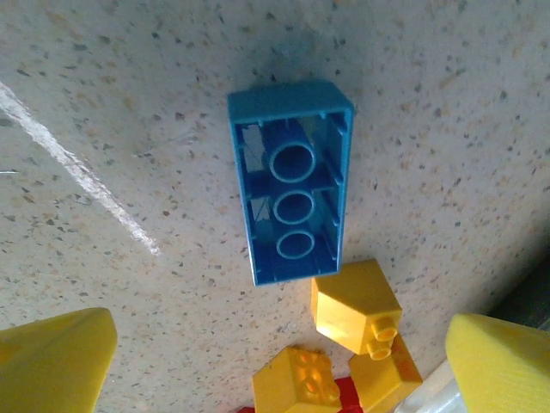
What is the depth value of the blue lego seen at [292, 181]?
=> Approx. 10 cm
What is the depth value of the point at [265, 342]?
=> Approx. 19 cm
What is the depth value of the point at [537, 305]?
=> Approx. 17 cm
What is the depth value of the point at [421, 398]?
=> Approx. 23 cm
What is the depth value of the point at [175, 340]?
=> Approx. 17 cm
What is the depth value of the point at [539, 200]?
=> Approx. 15 cm
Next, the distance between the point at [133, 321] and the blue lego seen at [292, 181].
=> Approx. 11 cm
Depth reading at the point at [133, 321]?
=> Approx. 16 cm
